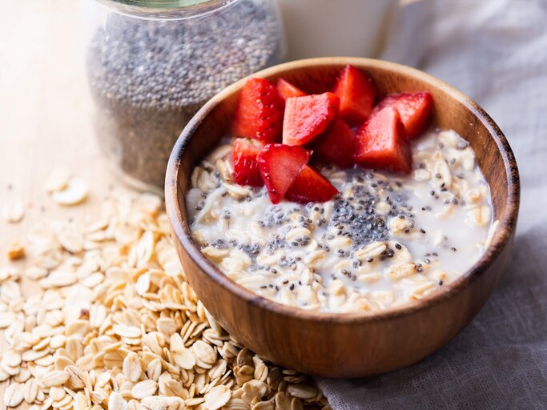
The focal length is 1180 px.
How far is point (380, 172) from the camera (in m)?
0.44
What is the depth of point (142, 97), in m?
0.47
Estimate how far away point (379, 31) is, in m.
0.53
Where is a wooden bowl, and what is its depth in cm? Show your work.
Position in the image: (347, 329)
Opposite edges: (194, 288), (518, 185)
Apparent size = sqrt((518 - 194)^2 + (288 - 185)^2) = 340 px
Actual size: about 11.3 cm
Depth = focal length * actual size / apparent size = 1180 * 11.3 / 340 = 39.2 cm
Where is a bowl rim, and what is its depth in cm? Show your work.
Position in the image: (345, 316)
Opposite edges: (165, 201), (518, 198)
Apparent size = sqrt((518 - 165)^2 + (201 - 198)^2) = 353 px
Actual size: about 12.0 cm
Depth = focal length * actual size / apparent size = 1180 * 12.0 / 353 = 40.1 cm
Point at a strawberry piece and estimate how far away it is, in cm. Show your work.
Position in the image: (383, 142)
Opposite edges: (377, 111), (388, 169)
Apparent size = sqrt((388 - 377)^2 + (169 - 111)^2) = 59 px
Actual size: about 2.2 cm
Depth = focal length * actual size / apparent size = 1180 * 2.2 / 59 = 44.0 cm
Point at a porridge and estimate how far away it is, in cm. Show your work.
Position in the image: (345, 224)
Opposite edges: (194, 231), (492, 217)
Apparent size = sqrt((492 - 194)^2 + (231 - 217)^2) = 298 px
Actual size: about 10.6 cm
Depth = focal length * actual size / apparent size = 1180 * 10.6 / 298 = 42.0 cm
